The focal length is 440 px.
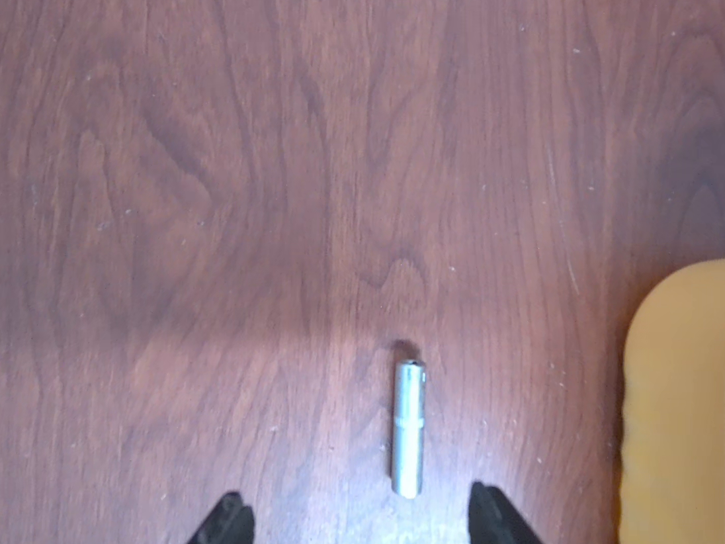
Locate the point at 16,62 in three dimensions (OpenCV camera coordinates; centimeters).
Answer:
(-12.8, -7.3, 16.2)

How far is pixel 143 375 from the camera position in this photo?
170 mm

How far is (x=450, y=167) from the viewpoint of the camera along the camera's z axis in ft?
0.591

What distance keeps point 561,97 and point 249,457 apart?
0.187 metres

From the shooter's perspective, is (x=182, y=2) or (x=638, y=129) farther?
(x=638, y=129)

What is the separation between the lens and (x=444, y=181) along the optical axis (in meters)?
0.180

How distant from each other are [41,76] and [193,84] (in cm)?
5.5

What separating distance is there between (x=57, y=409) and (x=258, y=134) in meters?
0.121

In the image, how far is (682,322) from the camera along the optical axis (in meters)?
0.157

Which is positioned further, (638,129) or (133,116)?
(638,129)

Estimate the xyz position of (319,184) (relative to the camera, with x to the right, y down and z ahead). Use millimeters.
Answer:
(-17, -33, 175)

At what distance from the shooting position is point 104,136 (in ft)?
0.544

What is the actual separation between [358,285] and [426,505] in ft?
0.283

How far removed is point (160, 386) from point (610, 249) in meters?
0.189

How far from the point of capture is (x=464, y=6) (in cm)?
17.9

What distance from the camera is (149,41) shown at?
0.546ft

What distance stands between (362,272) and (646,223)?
0.126 m

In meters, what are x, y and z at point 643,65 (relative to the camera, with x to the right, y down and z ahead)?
(0.124, -0.085, 0.189)

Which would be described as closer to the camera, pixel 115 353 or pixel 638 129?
pixel 115 353

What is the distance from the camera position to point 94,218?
0.166 meters

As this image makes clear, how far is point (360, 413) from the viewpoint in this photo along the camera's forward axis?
0.178 metres
